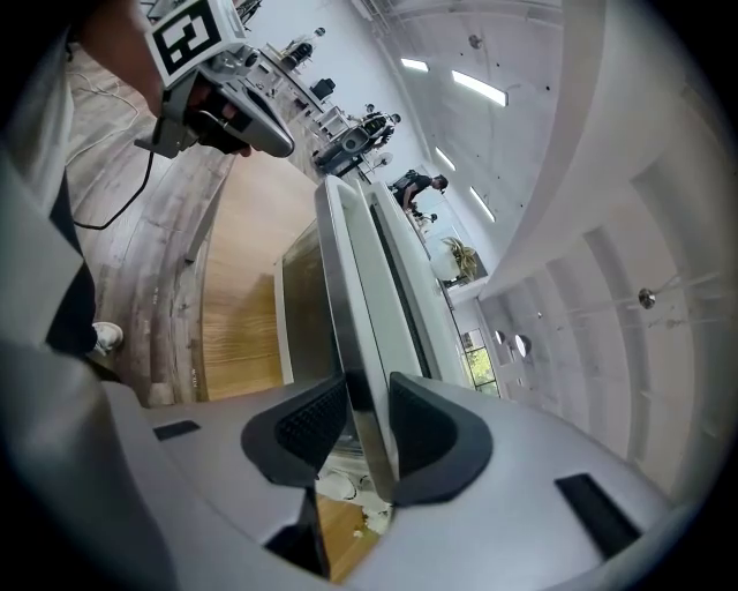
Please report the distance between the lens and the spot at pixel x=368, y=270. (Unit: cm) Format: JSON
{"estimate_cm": 14}

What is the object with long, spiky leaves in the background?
It is a potted plant.

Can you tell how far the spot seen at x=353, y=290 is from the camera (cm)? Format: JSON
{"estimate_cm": 11}

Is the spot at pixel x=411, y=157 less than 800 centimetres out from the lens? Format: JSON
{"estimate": true}

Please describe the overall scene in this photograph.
The photograph shows a bright indoor workspace with white walls, a wood-look floor and several people in the background. In the foreground, a gripper with dark pads holds the edge of a pale panel above a wooden table. Another hand-held device bearing a black-and-white square marker is visible at the upper left.

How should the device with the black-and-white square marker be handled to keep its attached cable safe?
Move it gently, without pulling the cable.

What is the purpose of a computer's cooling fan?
A cooling fan moves air through the computer to carry heat away from its components.

